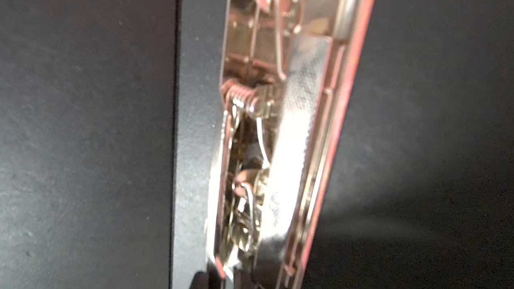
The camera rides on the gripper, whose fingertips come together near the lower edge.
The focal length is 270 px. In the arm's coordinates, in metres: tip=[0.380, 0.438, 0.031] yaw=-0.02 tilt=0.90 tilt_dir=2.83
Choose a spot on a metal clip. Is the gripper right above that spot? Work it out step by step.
Metal clip: pixel (304, 74)
Going straight down, the gripper lands at: (221, 280)
Gap right in the picture ≈ 0.026 m
Gap up in the picture ≈ 0.068 m
Picture right, in the arm's axes = (cos(yaw), sin(yaw)) = (cos(-0.02), sin(-0.02)) = (1.000, -0.020)
Picture up, in the arm's axes = (-sin(yaw), cos(yaw)) = (0.020, 1.000)
Move = gap right * picture right + gap up * picture up = 0.026 * (1.000, -0.020) + 0.068 * (0.020, 1.000) = (0.027, 0.067) m
Target = tip + move = (0.380, 0.438) + (0.027, 0.067) = (0.407, 0.505) m
Distance to move = sqrt(0.027^2 + 0.067^2) = 0.072 m
Lined up (within 0.02 m)? 0.072 >= 0.02, so no
